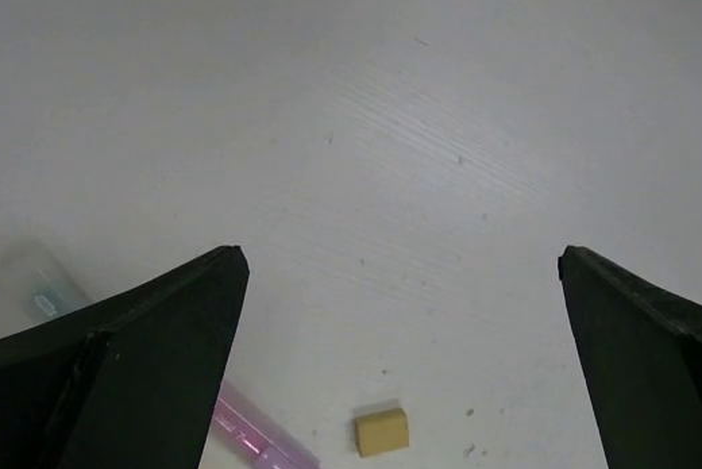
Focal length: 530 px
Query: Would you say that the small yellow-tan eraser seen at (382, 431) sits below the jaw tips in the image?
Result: yes
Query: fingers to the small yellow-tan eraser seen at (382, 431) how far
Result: 23 cm
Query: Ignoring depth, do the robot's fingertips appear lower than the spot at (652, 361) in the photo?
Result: no
